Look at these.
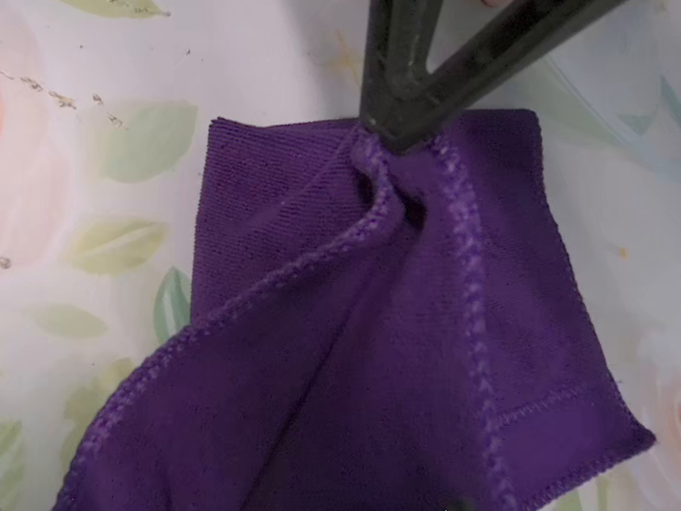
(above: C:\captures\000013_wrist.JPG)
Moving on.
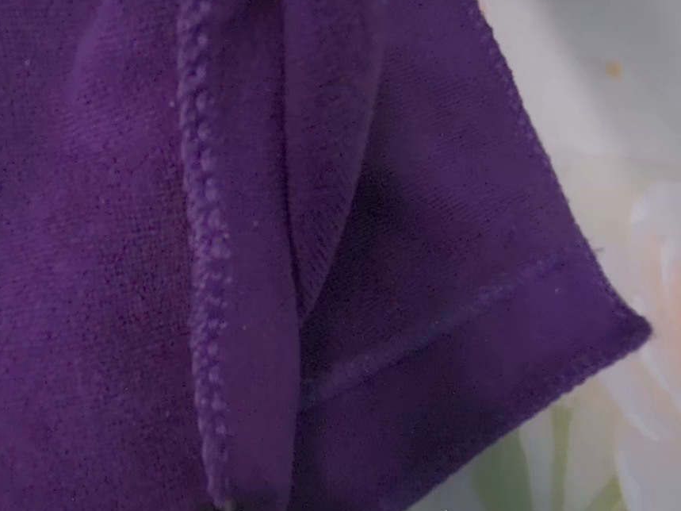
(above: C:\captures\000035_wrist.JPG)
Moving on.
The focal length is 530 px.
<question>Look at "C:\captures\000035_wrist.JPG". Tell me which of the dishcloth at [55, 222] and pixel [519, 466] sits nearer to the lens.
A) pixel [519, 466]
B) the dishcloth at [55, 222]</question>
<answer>B</answer>
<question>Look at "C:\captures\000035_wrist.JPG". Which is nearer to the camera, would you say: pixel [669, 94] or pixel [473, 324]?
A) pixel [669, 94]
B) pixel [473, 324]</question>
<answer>B</answer>
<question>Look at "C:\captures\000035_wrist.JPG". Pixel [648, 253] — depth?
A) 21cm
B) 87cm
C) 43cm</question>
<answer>A</answer>
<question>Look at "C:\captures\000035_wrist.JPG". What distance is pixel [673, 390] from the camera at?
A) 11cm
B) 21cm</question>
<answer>B</answer>
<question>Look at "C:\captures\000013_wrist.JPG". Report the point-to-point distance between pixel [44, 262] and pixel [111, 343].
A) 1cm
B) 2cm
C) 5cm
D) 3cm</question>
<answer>D</answer>
